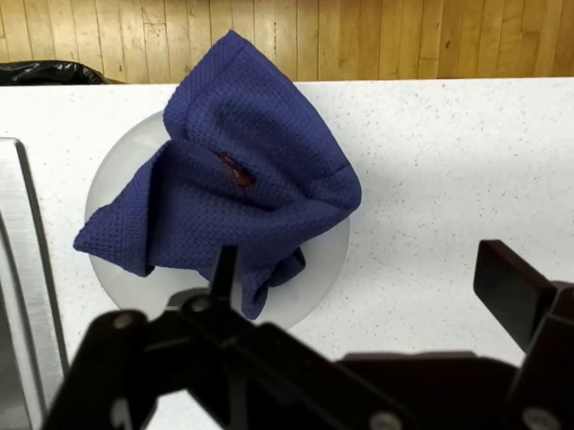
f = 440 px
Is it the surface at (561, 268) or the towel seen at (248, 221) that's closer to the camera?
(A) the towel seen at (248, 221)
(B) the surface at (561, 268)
(A)

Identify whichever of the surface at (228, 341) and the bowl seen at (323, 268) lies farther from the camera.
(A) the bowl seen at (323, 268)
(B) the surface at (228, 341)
(A)

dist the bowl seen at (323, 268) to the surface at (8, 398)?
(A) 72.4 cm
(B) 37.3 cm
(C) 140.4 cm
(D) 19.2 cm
(B)

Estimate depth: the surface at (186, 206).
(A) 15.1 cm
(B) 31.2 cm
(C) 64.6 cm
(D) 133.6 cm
(B)

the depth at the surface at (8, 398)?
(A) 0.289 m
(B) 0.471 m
(B)

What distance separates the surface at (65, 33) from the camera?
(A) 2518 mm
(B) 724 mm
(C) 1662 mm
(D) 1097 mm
(D)

